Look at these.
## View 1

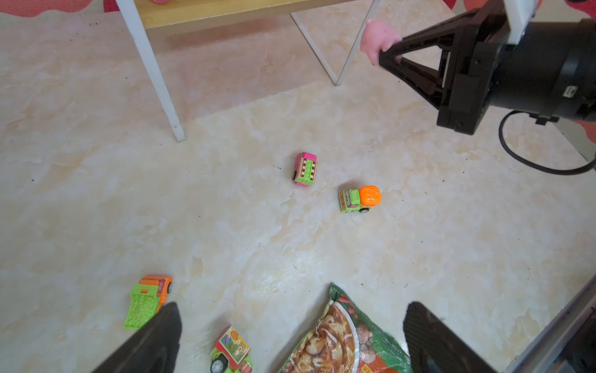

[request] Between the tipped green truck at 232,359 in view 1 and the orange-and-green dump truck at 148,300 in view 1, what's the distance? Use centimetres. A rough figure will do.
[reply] 10
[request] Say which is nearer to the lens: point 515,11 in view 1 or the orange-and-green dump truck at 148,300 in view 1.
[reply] point 515,11 in view 1
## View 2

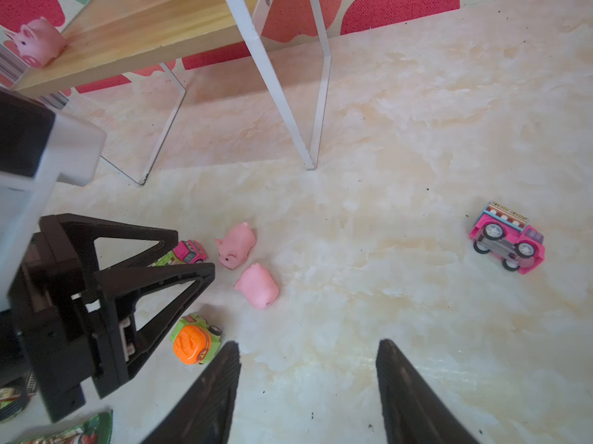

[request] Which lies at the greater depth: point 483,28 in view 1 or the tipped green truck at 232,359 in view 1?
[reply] tipped green truck at 232,359 in view 1
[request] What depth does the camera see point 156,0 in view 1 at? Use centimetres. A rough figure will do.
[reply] 22
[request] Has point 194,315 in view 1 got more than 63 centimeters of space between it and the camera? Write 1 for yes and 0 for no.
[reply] 0
